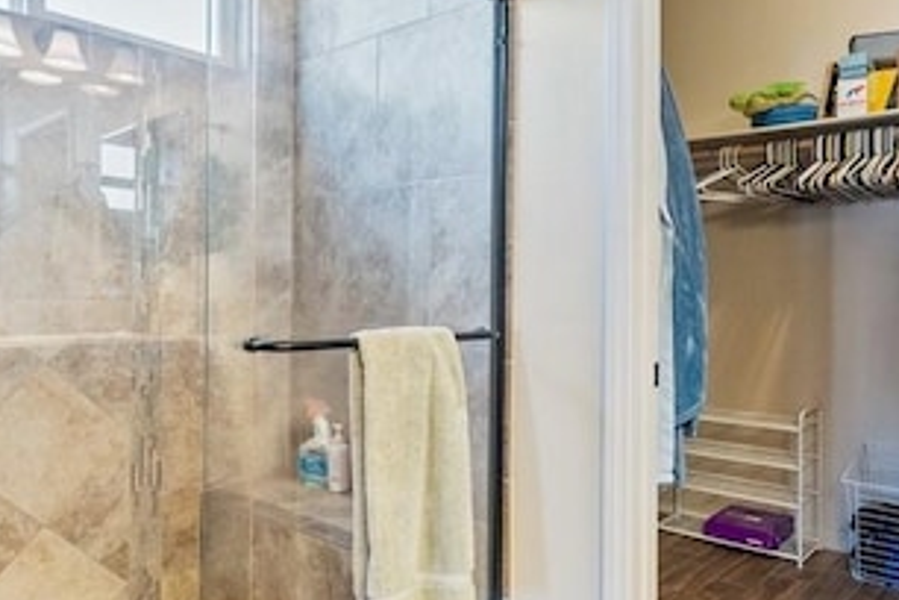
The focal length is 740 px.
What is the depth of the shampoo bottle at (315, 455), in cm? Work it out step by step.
Edge pixels: (319, 414), (317, 487)
Real span ≈ 19.9 cm
Apparent span = sqrt((319 - 317)^2 + (487 - 414)^2) = 73 px
Distance from the camera = focal length * real span / apparent span = 740 * 19.9 / 73 = 201.7 cm
